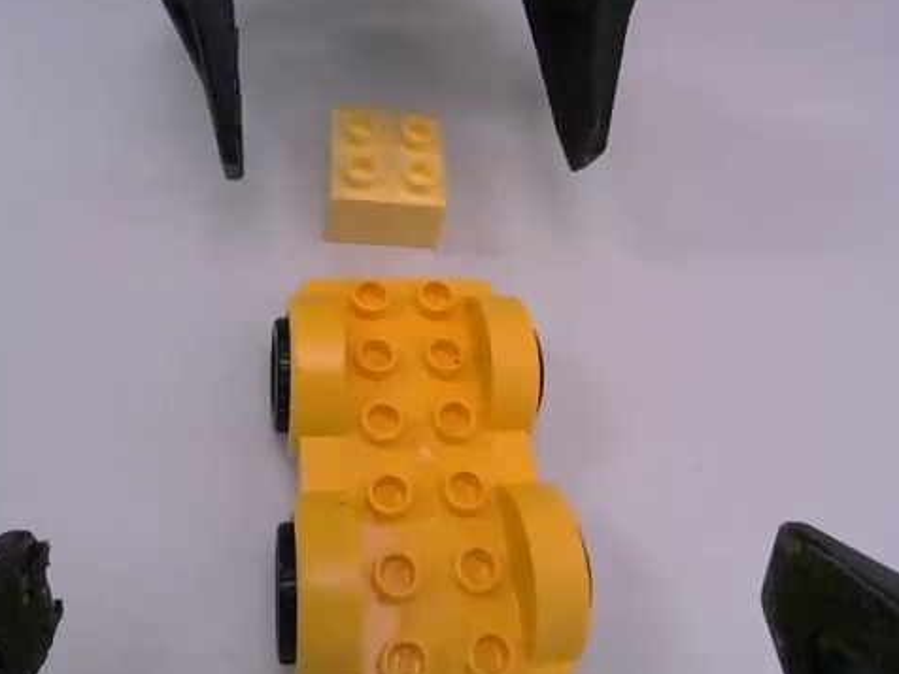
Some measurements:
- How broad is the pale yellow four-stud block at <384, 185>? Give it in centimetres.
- Approximately 3.1 centimetres
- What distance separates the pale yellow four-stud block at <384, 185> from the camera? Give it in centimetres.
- Approximately 20.4 centimetres
